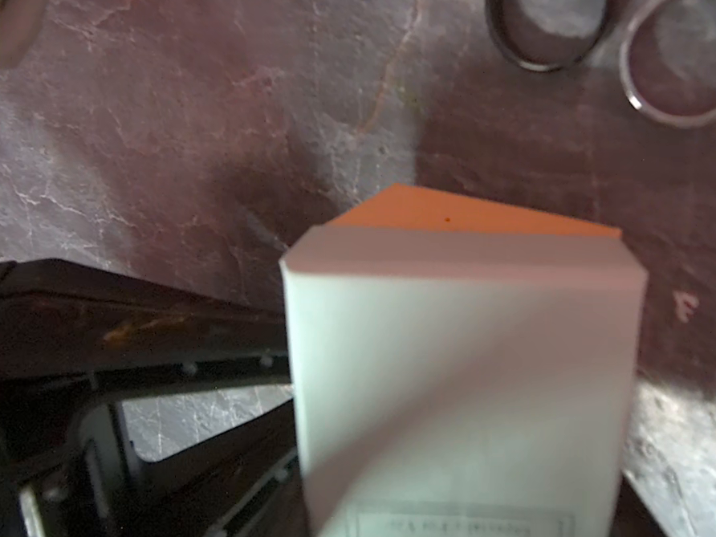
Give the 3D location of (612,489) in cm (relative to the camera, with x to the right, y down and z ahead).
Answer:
(3.6, 2.9, 7.6)

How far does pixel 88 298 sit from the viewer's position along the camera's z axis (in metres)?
0.114

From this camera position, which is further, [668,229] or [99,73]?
[99,73]

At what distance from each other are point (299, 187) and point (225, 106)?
28mm

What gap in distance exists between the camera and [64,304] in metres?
0.109

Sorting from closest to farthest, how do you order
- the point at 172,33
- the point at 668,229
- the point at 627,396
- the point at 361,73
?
the point at 627,396 < the point at 668,229 < the point at 361,73 < the point at 172,33

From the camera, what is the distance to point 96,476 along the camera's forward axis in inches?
4.36

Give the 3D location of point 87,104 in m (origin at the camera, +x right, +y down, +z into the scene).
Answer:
(-0.080, -0.047, 0.173)

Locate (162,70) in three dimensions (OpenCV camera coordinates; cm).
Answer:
(-5.2, -5.1, 15.2)

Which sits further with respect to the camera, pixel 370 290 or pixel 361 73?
pixel 361 73

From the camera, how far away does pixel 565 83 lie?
3.76 inches

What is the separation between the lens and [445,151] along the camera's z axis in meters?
0.114

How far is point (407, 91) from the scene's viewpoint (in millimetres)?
114

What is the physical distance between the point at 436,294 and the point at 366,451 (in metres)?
0.026

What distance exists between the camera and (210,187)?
0.156 metres

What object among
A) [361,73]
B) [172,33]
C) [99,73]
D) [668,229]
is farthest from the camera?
[99,73]

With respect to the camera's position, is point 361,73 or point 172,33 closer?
point 361,73

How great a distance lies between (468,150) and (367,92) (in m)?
0.027

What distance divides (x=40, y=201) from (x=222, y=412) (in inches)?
3.66

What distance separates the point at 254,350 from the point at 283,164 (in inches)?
1.83

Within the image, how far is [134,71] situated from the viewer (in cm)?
15.8

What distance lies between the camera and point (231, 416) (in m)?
0.184

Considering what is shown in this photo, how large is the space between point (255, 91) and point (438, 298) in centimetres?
8.6
